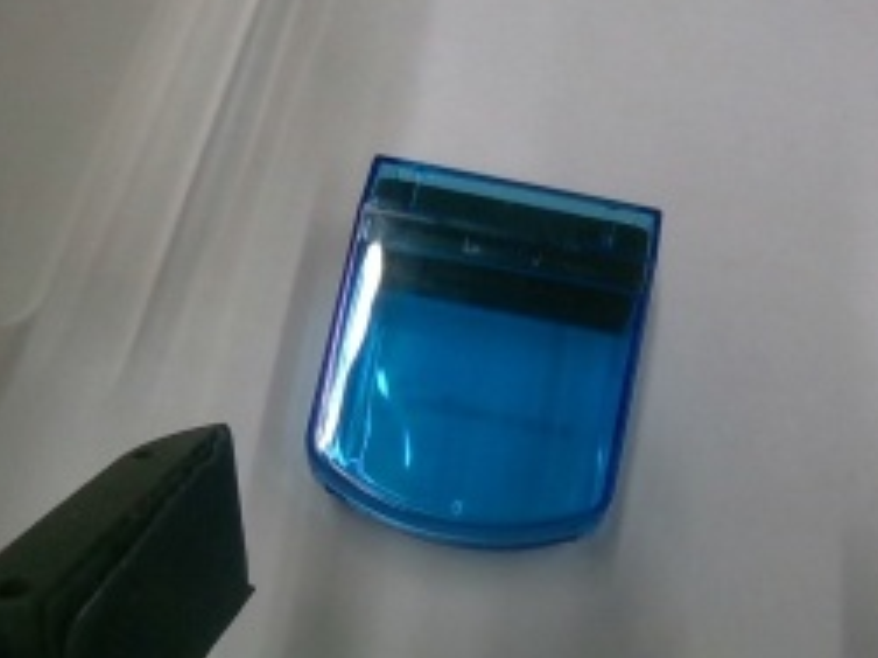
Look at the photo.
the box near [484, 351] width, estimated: 5.1 centimeters
